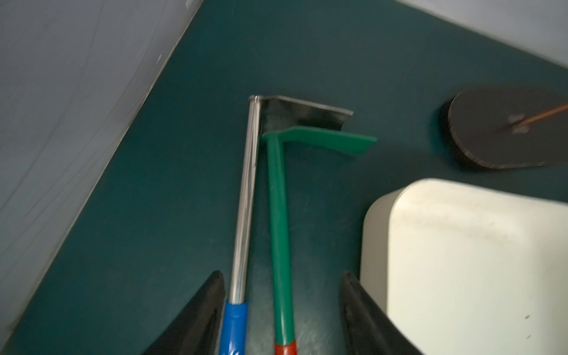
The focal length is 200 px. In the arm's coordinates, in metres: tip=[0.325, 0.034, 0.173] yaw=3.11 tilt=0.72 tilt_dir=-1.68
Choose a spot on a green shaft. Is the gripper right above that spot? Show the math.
Green shaft: pixel (277, 180)
Where the gripper would land: (273, 249)
Error right in the image ≈ 0.004 m
Error up in the image ≈ 0.078 m
Image right, in the arm's axes = (cos(yaw), sin(yaw)) = (cos(3.11), sin(3.11)) = (-1.000, 0.032)
Image up, in the arm's axes = (-sin(yaw), cos(yaw)) = (-0.032, -1.000)
Move = error right × image right + error up × image up = 0.004 × (-1.000, 0.032) + 0.078 × (-0.032, -1.000) = (-0.006, -0.078) m
New position = tip + move = (0.325, 0.034) + (-0.006, -0.078) = (0.319, -0.044) m
Distance to move = √((-0.006)² + (-0.078)²) = 0.078 m
Lined up (within 0.02 m)? 0.078 ≥ 0.02, so no
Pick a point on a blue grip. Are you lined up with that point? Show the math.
Blue grip: pixel (233, 332)
Where the gripper would land: (273, 249)
Error right in the image ≈ -0.043 m
Error up in the image ≈ -0.077 m
Image right, in the arm's axes = (cos(yaw), sin(yaw)) = (cos(3.11), sin(3.11)) = (-1.000, 0.032)
Image up, in the arm's axes = (-sin(yaw), cos(yaw)) = (-0.032, -1.000)
Move = error right × image right + error up × image up = -0.043 × (-1.000, 0.032) + (-0.077) × (-0.032, -1.000) = (0.045, 0.076) m
New position = tip + move = (0.325, 0.034) + (0.045, 0.076) = (0.370, 0.110) m
Distance to move = √(0.045² + 0.076²) = 0.088 m
Lined up (within 0.02 m)? 0.088 ≥ 0.02, so no
